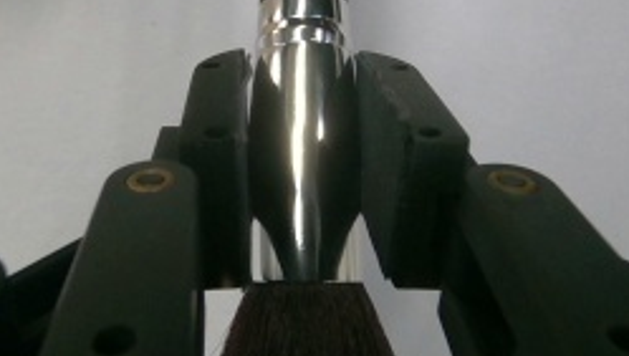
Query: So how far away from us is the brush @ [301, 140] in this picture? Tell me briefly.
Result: 98 millimetres or so.
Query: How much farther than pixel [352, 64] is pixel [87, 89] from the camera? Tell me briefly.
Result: 62 millimetres more distance.
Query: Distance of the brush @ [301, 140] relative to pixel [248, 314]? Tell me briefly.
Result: 31 millimetres
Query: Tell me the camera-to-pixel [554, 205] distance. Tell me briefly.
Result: Maybe 76 millimetres.
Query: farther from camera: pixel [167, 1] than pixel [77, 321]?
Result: Yep
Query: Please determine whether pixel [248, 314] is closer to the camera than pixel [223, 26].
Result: Yep
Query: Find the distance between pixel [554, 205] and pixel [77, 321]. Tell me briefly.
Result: That's roughly 61 millimetres.
